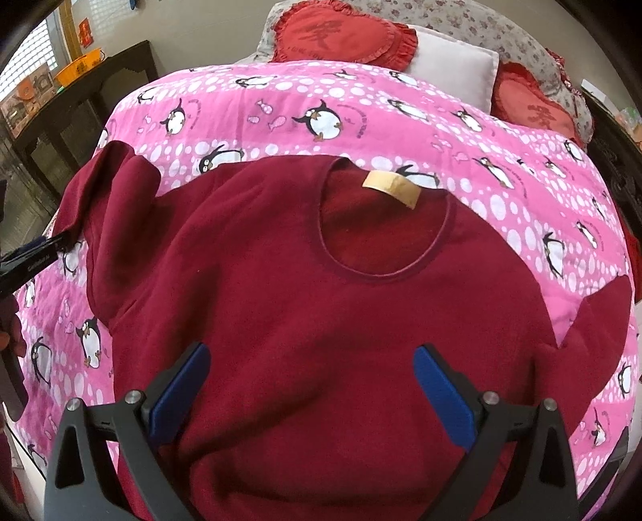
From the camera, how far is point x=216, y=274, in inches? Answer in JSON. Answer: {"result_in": 6.6}
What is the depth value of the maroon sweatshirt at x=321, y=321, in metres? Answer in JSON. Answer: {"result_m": 0.153}
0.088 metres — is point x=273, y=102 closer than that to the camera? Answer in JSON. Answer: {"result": false}
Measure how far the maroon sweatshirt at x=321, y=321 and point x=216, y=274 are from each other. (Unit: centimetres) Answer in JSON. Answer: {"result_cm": 8.1}
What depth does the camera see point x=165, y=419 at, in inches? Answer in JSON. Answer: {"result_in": 2.5}
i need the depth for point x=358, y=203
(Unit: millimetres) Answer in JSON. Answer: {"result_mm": 177}
